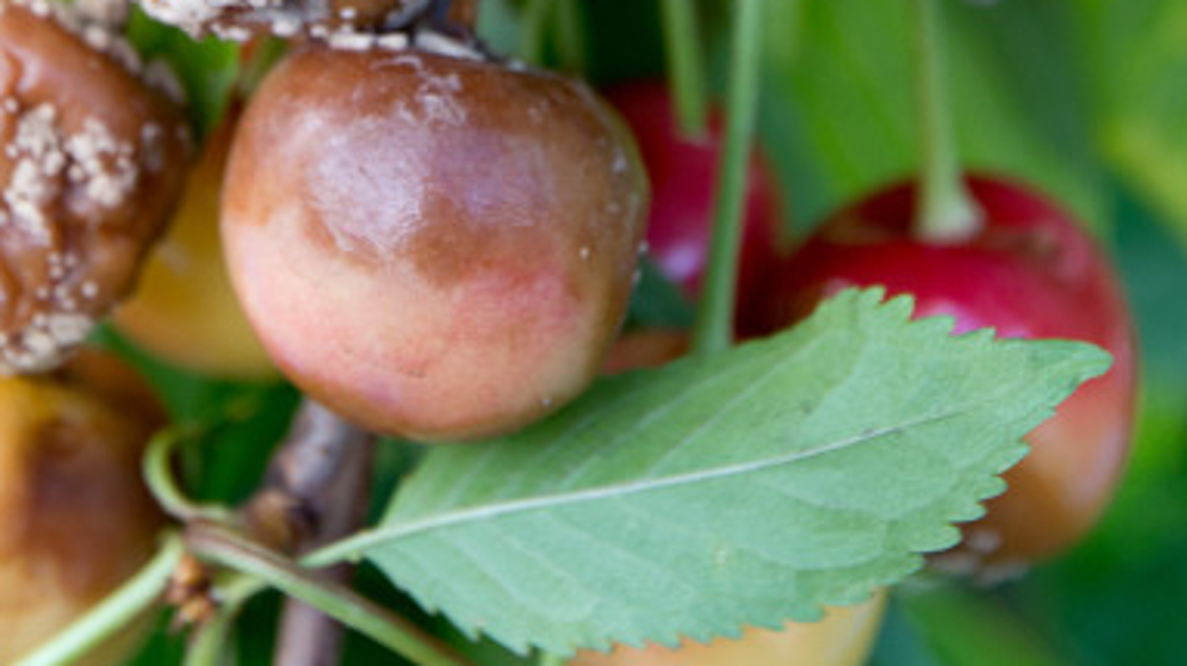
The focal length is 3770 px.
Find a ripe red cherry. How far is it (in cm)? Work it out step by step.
Position in the image: (1011, 302)
Edge pixels: (894, 187), (1107, 503)
Span in the image = √((1107 - 894)² + (503 - 187)²) = 381 px
Physical span ≈ 2.1 cm
Depth = focal length · physical span / span in the image = 3770 · 2.1 / 381 = 20.8 cm
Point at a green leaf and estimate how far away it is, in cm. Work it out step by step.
Position in the image: (723, 484)
Edge pixels: (333, 552), (1095, 367)
Span in the image = √((1095 - 333)² + (552 - 367)²) = 784 px
Physical span ≈ 3.9 cm
Depth = focal length · physical span / span in the image = 3770 · 3.9 / 784 = 18.8 cm
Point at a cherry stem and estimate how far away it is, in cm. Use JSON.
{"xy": [739, 66], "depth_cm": 20.0}
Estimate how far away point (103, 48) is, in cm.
18.9
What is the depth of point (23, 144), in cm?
18.5
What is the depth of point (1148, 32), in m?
0.27
